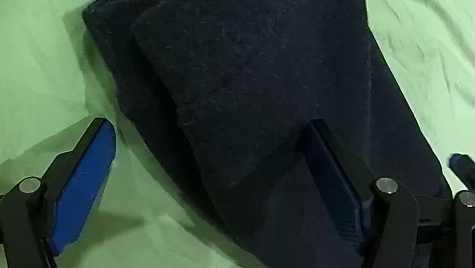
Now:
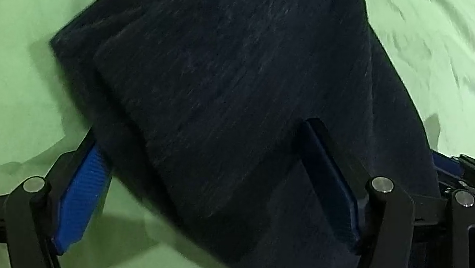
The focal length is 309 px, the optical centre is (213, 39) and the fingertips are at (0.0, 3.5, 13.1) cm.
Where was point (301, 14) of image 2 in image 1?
[313, 3]
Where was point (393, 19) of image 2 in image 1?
[389, 21]
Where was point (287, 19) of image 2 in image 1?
[302, 6]
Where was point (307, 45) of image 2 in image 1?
[318, 34]
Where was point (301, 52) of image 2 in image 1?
[313, 39]
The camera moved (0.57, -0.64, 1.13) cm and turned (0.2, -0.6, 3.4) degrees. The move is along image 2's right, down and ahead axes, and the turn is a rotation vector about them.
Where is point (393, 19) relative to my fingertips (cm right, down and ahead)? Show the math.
Match in image 1: (389, 21)
Lens distortion: too large to triangulate
Depth by eye: about 18.2 cm
Right of the camera: about 12.2 cm
Down from the camera: about -1.4 cm
From the fingertips = (right, down, depth) - fingertips = (12.2, -1.4, 18.2) - (0.0, 3.5, 13.1) = (12.2, -4.9, 5.1) cm
Between the fingers? no
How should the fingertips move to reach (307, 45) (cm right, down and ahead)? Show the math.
Match in image 1: (318, 34)
Lens distortion: small
Without the rotation = (318, 34) rotated by (-0.2, 0.6, -3.4) degrees = (321, 29)
Disparity in y = 29 - 45 = -16 px
Pixels from centre = 29 - 39 = -10 px
Depth = (focal length * move down - pixels from centre * move ahead) / disparity = (309 * (-0.64) - (-10) * 1.13) / (-16) = (-197.76 - (-11.3)) / (-16) = -186.46 / (-16) = 11.7 cm
Right of the camera = (x - centre x) * depth / focal length = (307 - 213) * 11.7 / 309 = 3.6 cm
Down from the camera = (y - centre y) * depth / focal length = (45 - 39) * 11.7 / 309 = 0.2 cm
From the fingertips = (right, down, depth) - fingertips = (3.6, 0.2, 11.7) - (0.0, 3.5, 13.1) = (3.6, -3.3, -1.4) cm
Between the fingers? no
